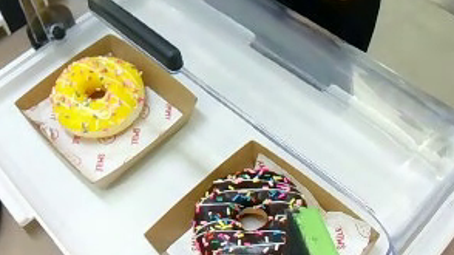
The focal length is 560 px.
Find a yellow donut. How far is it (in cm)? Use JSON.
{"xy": [99, 93], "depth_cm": 56.3}
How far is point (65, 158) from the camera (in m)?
0.522
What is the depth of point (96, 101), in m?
0.546
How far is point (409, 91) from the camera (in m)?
0.495
